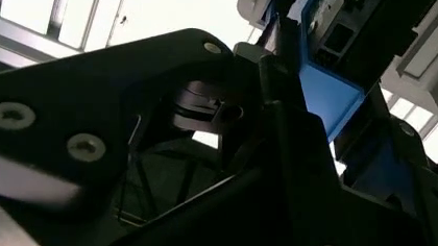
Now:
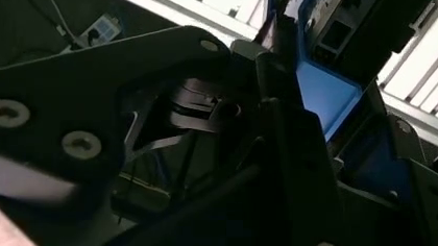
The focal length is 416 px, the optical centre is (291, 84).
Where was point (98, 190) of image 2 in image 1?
on the gripper
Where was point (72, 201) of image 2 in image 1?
on the gripper
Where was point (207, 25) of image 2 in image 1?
hidden
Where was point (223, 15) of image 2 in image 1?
hidden
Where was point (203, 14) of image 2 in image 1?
hidden
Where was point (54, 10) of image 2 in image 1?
hidden
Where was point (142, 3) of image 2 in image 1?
hidden
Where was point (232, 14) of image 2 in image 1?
hidden
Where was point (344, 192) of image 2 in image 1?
on the gripper
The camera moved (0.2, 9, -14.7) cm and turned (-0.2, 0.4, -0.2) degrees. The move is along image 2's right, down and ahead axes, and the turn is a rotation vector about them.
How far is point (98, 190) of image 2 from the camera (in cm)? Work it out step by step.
In image 1: it moves with the camera, so can't triangulate
Depth by eye: about 6.2 cm
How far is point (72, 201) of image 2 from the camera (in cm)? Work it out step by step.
In image 1: it moves with the camera, so can't triangulate
Depth by eye: about 6.1 cm
